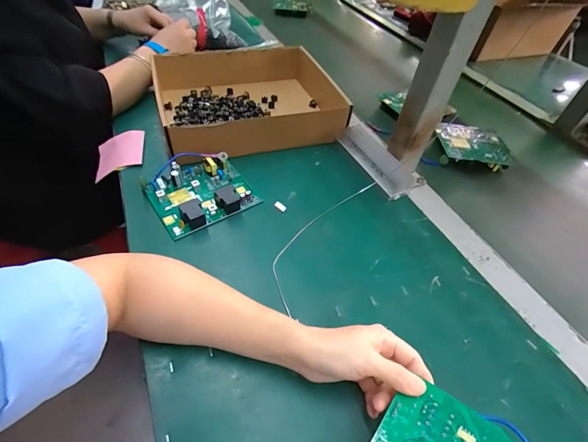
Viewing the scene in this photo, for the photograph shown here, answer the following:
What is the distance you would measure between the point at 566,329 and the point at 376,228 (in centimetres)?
23.6

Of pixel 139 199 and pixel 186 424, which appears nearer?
pixel 186 424

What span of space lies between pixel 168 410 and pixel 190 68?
56.9 centimetres

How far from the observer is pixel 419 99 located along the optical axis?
1.434ft

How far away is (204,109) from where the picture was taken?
1.881 feet

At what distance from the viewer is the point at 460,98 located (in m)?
0.801

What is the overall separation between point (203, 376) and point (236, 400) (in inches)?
1.53

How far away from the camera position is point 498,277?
401 millimetres

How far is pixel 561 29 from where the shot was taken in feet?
3.017

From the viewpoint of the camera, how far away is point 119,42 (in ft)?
2.323

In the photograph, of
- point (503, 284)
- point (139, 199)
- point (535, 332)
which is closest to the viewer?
point (535, 332)

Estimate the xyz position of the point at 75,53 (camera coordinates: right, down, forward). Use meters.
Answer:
(-0.358, -0.274, 0.523)

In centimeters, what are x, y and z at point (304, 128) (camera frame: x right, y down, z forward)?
(1.7, -14.8, 51.5)

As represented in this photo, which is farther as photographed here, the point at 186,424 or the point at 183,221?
the point at 183,221

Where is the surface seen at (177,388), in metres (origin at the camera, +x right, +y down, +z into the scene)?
(-0.105, 0.151, 0.287)

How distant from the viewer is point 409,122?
460 mm

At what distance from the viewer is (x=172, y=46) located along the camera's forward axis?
0.655 meters

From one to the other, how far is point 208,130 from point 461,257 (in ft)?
1.272

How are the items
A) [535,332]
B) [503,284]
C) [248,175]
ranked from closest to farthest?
1. [535,332]
2. [503,284]
3. [248,175]

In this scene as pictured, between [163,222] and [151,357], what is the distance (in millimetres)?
169

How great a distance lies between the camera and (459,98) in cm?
80.2

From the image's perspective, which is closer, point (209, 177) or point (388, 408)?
point (388, 408)

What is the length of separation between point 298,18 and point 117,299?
1.069 meters
